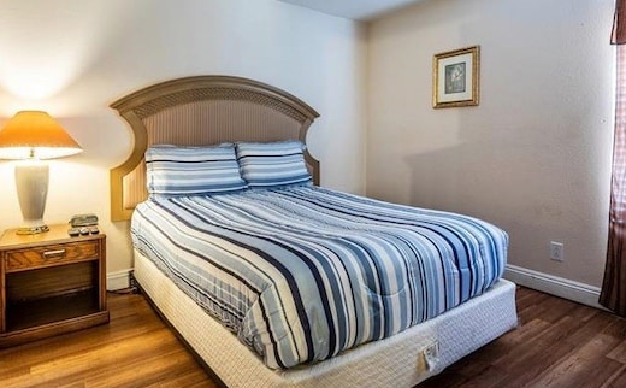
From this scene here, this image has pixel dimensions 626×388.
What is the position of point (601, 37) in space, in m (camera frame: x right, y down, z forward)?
(1.77, -0.96, 2.37)

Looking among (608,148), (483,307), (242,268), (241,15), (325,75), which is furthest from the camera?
(325,75)

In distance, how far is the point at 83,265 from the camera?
2.63 meters

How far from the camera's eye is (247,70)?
3279 millimetres

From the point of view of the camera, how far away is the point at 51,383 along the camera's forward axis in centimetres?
174

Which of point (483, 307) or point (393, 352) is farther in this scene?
point (483, 307)

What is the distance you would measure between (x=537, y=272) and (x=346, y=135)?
2.09 m

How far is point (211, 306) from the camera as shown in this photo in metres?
1.61

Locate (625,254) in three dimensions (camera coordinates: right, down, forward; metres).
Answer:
(1.84, 0.36, 2.32)

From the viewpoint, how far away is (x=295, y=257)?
1.40 metres

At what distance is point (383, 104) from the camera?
3920 mm

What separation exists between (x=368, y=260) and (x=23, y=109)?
2.33m

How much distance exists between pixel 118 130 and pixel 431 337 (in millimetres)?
2374

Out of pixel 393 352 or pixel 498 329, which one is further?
pixel 498 329

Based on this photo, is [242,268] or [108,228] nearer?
[242,268]

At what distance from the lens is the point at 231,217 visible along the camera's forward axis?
2.11 meters

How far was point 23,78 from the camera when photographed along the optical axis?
242 cm

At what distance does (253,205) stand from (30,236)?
1.21 meters

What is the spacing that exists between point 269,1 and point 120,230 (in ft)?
7.20

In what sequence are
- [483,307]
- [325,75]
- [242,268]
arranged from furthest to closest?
[325,75], [483,307], [242,268]

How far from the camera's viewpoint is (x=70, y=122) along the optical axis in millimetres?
2579

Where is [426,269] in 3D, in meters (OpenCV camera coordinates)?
(0.46, 0.30, 1.60)

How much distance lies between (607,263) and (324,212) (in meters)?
1.78
